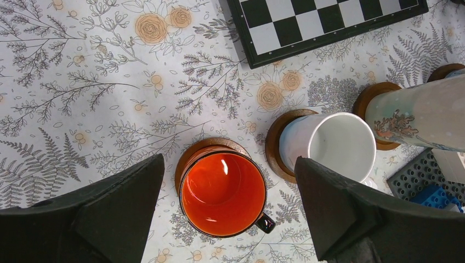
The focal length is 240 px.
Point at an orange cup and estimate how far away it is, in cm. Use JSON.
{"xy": [223, 184], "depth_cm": 31.4}
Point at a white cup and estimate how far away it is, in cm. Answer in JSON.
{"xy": [330, 138], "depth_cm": 33.5}
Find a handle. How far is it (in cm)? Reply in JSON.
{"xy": [265, 223], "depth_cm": 25.8}
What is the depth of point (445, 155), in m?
0.382
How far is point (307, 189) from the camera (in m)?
0.131
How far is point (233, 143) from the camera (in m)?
0.320
